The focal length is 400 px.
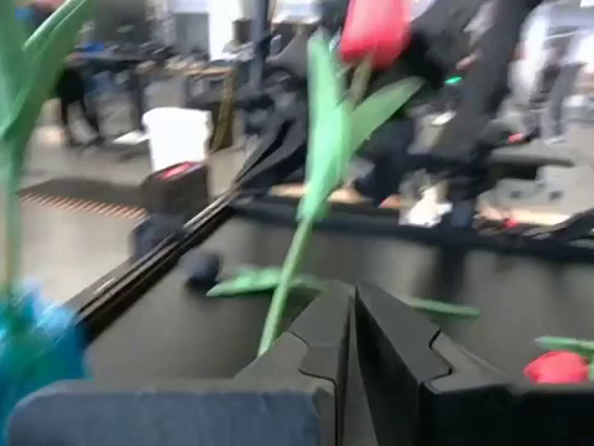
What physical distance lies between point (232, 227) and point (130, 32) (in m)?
4.17

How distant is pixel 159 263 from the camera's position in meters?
0.49

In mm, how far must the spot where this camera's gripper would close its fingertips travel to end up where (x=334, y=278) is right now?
374

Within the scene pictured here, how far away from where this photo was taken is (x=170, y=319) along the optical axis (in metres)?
0.40

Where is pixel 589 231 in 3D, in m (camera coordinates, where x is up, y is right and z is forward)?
(-0.011, 0.401, 0.525)

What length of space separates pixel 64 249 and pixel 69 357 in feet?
7.99

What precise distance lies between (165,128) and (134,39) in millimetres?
1635

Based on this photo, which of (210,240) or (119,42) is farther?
(119,42)

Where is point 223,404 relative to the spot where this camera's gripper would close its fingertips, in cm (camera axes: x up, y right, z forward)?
(0.4, -2.2, -7.4)

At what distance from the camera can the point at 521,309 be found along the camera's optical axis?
42.4cm

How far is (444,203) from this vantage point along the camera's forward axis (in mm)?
592

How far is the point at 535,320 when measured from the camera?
0.41m

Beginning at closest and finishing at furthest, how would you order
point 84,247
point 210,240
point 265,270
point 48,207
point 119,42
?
point 265,270
point 210,240
point 84,247
point 48,207
point 119,42

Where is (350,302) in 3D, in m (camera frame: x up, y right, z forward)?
(-0.018, 0.013, 0.092)

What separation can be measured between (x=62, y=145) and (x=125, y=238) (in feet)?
8.68

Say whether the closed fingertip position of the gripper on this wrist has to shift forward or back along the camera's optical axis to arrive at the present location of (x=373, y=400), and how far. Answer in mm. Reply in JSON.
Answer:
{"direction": "back", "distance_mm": 27}

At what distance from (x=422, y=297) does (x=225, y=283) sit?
0.22 meters

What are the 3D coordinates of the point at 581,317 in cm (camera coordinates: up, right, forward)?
(-10.1, 30.3, 40.9)

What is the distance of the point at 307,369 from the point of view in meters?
0.06

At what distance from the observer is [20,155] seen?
19.2 cm

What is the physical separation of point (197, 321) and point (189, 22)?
5.09 metres

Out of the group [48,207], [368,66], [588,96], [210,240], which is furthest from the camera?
[588,96]

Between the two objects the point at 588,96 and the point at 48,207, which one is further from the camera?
the point at 588,96

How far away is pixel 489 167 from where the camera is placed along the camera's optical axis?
0.54 meters

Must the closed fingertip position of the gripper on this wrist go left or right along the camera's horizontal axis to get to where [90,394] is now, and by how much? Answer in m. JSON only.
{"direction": "left", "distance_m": 0.033}

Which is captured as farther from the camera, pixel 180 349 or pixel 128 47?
pixel 128 47

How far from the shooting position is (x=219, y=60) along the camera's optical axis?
16.504 ft
